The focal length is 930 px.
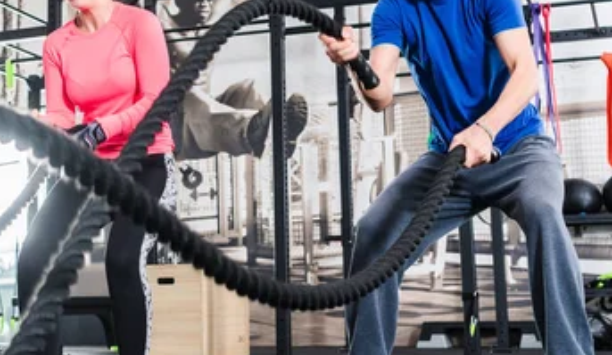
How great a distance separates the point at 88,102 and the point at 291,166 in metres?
5.03

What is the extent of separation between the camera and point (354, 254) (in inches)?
93.3

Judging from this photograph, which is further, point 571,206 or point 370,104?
point 571,206

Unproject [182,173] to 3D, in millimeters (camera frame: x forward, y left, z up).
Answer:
(7693, 1028, 29)

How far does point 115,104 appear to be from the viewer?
2383mm

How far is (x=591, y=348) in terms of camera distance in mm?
2236

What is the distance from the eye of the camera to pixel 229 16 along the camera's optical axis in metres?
1.46

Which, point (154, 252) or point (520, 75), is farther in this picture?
point (154, 252)

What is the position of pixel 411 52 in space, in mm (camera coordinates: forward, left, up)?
(2461, -274, 328)

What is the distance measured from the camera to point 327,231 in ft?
23.9

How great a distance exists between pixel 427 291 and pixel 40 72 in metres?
3.94

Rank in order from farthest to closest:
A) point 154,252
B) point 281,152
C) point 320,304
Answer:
point 154,252 > point 281,152 > point 320,304

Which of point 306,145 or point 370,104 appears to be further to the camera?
point 306,145

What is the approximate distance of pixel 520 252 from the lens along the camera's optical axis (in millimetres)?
6887

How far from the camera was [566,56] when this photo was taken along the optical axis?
6.91m

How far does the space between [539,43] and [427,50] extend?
2903mm

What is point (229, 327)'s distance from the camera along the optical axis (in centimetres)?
528

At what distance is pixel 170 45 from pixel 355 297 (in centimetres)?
672

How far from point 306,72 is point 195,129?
1.04 meters

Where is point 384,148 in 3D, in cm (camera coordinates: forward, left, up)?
(721, -60, 22)

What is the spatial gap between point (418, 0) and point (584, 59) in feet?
13.9

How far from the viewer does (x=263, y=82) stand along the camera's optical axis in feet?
24.8

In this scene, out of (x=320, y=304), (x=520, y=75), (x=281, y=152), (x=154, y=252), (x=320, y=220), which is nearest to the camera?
(x=320, y=304)
